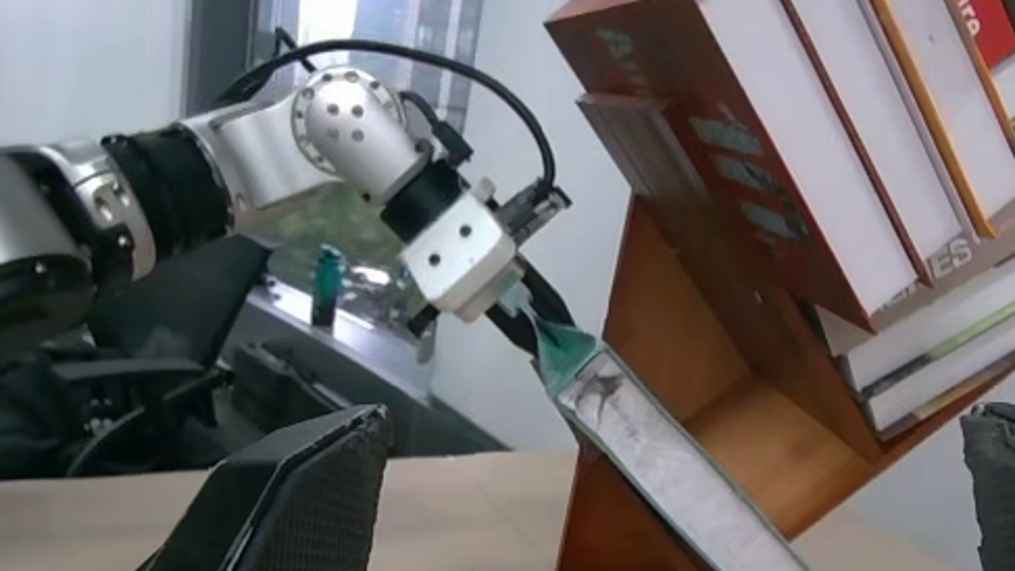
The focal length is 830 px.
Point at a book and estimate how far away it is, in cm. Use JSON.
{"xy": [676, 488], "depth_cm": 38.1}
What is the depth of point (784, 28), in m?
0.294
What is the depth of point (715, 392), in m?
0.584
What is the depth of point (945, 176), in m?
0.322
